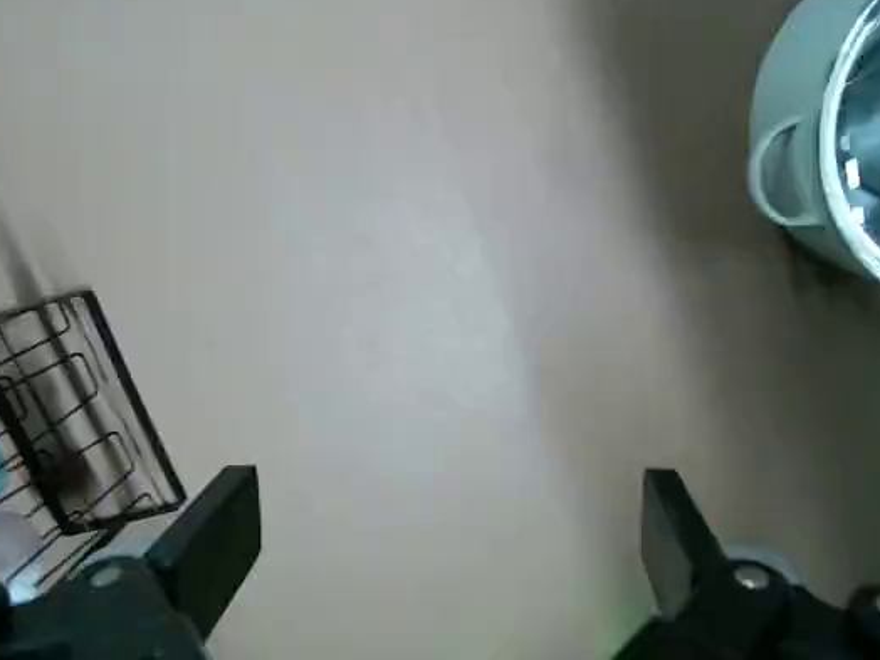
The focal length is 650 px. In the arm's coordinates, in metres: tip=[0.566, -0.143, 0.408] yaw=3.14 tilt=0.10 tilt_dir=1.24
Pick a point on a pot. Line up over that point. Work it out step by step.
Pot: at (790, 121)
Where the gripper would land: (503, 220)
Error right in the image ≈ 0.185 m
Error up in the image ≈ 0.081 m
Image right, in the arm's axes = (cos(yaw), sin(yaw)) = (cos(3.14), sin(3.14)) = (-1.000, 0.002)
Image up, in the arm's axes = (-sin(yaw), cos(yaw)) = (-0.002, -1.000)
Move = error right × image right + error up × image up = 0.185 × (-1.000, 0.002) + 0.081 × (-0.002, -1.000) = (-0.185, -0.081) m
Goal = tip + move = (0.566, -0.143) + (-0.185, -0.081) = (0.381, -0.224) m
Length of the move = √((-0.185)² + (-0.081)²) = 0.202 m
Lined up before moving (within 0.02 m)? 0.202 ≥ 0.02, so no
